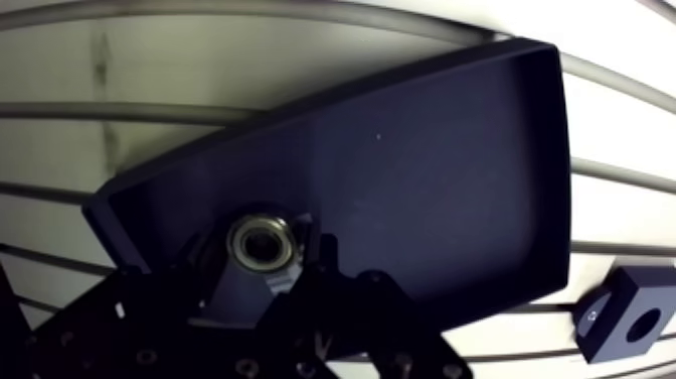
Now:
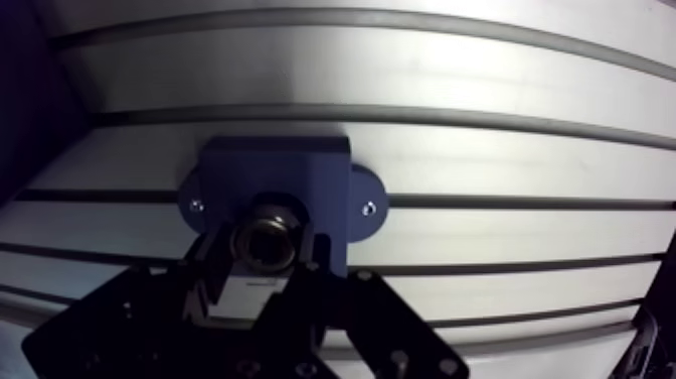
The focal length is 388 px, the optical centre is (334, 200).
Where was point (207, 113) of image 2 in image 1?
[620, 246]
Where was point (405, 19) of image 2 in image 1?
out of view
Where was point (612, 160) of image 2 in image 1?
out of view
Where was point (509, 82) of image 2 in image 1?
out of view
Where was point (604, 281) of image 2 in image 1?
out of view
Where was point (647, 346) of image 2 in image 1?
out of view
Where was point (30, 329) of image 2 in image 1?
out of view
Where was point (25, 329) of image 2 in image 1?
out of view
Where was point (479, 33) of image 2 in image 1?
out of view
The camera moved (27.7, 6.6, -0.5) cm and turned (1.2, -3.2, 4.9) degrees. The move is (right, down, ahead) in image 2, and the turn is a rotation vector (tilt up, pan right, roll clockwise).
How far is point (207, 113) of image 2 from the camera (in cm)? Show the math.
Same point in image 1: (620, 246)
Lens distortion: too large to triangulate
Depth ≈ 20.1 cm
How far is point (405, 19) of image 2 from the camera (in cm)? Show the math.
Same point in image 1: out of view, so can't triangulate
Depth ≈ 18.0 cm
